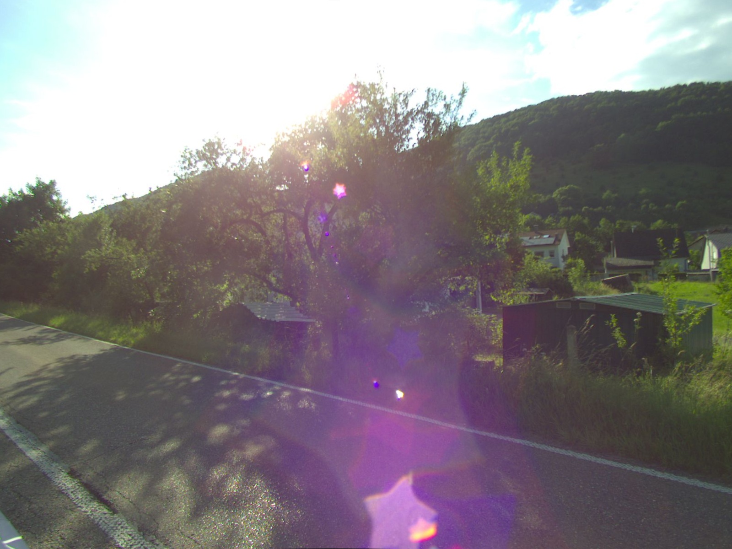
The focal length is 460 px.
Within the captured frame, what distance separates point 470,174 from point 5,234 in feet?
114

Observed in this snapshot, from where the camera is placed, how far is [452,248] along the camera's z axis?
753 cm

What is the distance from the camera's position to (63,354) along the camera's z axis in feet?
28.7

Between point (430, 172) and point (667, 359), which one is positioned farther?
point (430, 172)

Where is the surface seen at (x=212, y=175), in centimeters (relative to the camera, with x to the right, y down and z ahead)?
(-445, -278, 1293)

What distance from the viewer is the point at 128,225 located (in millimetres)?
26254

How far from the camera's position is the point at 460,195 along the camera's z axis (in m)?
8.30

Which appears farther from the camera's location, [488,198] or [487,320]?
[487,320]

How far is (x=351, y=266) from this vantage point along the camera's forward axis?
9.48 m

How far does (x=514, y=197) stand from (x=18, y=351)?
10.4 meters

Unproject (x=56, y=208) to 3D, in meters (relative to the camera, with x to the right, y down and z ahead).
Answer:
(-23.28, -4.79, 32.95)

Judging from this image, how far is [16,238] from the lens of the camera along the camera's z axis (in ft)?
88.4

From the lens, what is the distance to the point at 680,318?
251 inches

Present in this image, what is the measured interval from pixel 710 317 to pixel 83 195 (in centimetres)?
2976

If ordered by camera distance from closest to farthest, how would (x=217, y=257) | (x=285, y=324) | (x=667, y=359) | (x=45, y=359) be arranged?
(x=667, y=359), (x=45, y=359), (x=285, y=324), (x=217, y=257)

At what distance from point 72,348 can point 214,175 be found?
18.9ft

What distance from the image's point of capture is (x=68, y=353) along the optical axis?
8963mm

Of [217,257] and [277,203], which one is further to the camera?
[277,203]

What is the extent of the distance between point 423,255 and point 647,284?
6507cm

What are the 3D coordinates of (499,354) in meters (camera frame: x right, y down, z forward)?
(4.23, 2.48, 14.81)

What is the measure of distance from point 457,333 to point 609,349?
2.30m

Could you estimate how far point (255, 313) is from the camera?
11.9 m

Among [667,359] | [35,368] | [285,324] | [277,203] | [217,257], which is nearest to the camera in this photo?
[667,359]
